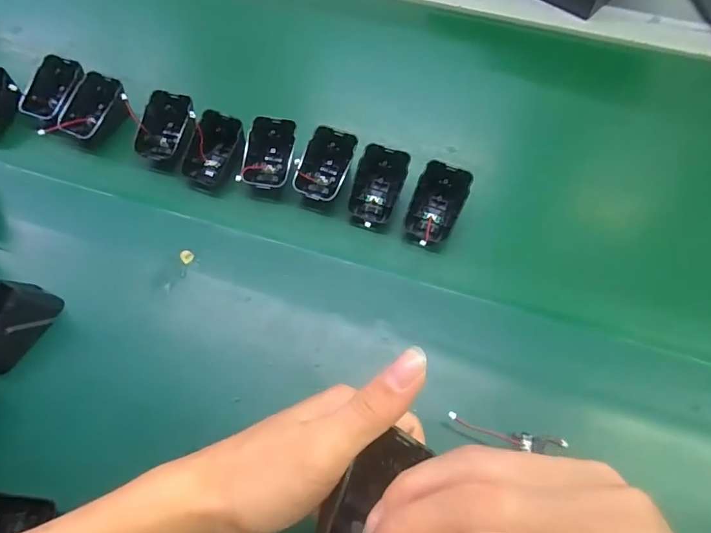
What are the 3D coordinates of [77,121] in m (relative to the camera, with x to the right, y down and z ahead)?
(-0.279, -0.145, 0.444)

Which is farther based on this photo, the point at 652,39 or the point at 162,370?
the point at 652,39

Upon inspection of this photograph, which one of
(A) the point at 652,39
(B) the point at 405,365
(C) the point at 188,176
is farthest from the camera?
(A) the point at 652,39

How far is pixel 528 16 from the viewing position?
61.0 cm

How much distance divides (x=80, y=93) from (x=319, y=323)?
1.119 ft

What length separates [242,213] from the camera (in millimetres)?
421

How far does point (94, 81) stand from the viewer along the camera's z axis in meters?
0.449

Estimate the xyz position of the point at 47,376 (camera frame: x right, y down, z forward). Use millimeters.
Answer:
(-240, 85, 343)

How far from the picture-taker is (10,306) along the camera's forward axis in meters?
0.328

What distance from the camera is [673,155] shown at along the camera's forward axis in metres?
1.265

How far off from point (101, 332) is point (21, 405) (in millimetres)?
74

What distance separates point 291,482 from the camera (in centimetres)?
17.8

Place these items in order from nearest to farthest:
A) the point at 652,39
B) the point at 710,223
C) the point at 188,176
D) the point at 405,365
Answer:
the point at 405,365, the point at 188,176, the point at 652,39, the point at 710,223

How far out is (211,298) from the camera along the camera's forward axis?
37.3 cm

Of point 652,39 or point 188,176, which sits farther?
point 652,39

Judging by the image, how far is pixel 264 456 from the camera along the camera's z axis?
0.622 ft

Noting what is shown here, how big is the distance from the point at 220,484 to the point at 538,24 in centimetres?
65.6

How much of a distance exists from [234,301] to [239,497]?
20.8cm

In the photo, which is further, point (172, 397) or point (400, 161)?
point (400, 161)

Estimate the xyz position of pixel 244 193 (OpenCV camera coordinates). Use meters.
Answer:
(-0.108, -0.071, 0.431)

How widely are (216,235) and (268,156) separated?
93mm

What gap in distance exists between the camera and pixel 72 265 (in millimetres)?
390

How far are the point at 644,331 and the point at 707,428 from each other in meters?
1.446
